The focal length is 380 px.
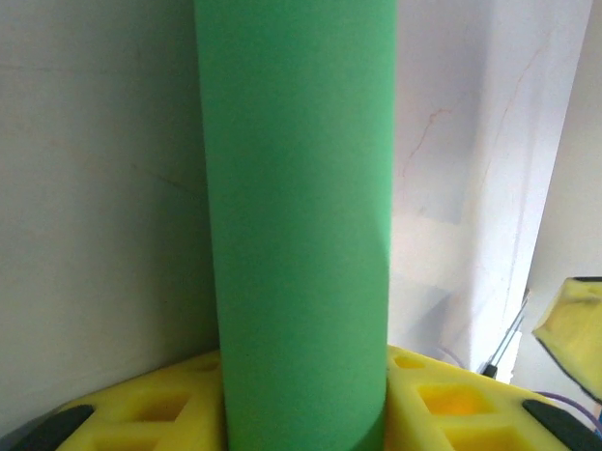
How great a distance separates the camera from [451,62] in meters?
0.161

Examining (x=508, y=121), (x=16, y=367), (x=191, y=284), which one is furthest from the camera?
(x=508, y=121)

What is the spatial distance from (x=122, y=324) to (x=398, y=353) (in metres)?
0.057

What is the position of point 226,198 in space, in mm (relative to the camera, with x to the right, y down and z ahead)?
(-11, -4, 55)

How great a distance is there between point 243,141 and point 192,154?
27 millimetres

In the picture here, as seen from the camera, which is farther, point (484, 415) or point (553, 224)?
point (553, 224)

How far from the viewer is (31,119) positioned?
0.174 feet

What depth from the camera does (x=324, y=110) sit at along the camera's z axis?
0.166 feet

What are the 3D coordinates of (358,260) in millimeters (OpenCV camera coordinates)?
(9, 5, 58)

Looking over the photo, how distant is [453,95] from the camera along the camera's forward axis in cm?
17.1

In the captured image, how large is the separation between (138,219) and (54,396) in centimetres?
3.3

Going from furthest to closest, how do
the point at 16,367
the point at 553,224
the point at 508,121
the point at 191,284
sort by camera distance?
the point at 553,224, the point at 508,121, the point at 191,284, the point at 16,367

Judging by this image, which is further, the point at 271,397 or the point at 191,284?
the point at 191,284

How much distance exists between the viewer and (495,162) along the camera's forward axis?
25.4 cm

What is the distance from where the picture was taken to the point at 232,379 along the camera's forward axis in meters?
0.063

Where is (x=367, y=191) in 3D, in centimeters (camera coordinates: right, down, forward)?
(1.0, -0.5, 5.6)

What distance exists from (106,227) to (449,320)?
0.241m

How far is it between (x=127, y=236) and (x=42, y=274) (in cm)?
1.4

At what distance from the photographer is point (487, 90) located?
0.208 meters

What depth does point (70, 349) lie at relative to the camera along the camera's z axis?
0.212 ft

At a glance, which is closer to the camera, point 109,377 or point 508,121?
point 109,377

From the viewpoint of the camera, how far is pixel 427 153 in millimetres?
163

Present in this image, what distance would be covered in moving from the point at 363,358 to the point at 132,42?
0.210 feet
